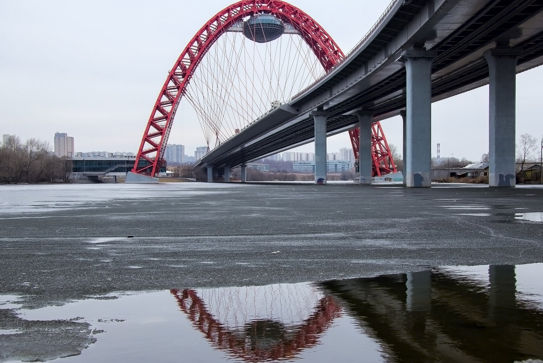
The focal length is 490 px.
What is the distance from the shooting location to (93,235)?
944 cm

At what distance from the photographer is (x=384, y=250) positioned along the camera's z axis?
7.20 metres

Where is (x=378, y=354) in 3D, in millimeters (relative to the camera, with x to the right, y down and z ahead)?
(620, 1007, 2855)

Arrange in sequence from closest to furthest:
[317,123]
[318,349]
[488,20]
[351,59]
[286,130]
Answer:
1. [318,349]
2. [488,20]
3. [351,59]
4. [317,123]
5. [286,130]

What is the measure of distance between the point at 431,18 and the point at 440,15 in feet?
2.96

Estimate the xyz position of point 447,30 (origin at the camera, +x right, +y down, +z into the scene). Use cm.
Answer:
(1124, -963, 3136)

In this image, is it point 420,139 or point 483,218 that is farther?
point 420,139

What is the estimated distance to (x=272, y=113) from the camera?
65153 millimetres

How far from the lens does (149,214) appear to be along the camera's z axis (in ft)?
47.4

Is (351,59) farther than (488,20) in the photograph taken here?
Yes

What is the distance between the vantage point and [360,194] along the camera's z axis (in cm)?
2699

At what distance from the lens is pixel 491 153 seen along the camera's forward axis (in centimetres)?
3471

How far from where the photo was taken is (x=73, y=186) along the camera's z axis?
60976 millimetres

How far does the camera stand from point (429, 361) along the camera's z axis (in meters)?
2.73

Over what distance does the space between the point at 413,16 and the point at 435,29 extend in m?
1.97

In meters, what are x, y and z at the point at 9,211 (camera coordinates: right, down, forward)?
(-8.57, 0.98, 16.17)

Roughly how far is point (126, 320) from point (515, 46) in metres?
38.0

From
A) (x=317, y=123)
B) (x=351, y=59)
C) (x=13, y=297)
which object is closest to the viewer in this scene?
(x=13, y=297)

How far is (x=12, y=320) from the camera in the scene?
3.72 meters

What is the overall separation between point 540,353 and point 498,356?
0.87 feet

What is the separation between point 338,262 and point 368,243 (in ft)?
6.13

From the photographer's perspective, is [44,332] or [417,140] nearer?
[44,332]

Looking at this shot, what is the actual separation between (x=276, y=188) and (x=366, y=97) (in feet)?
59.5
